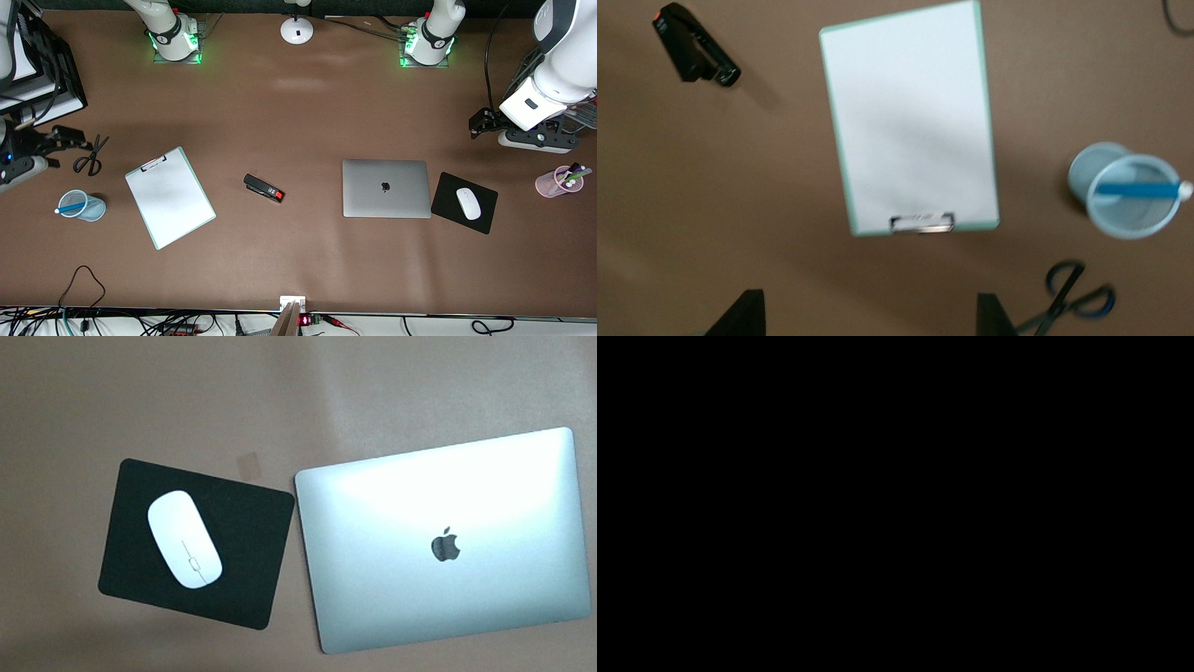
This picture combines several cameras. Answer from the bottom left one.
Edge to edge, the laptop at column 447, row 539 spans 21 cm.
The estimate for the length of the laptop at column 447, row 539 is 30 cm.
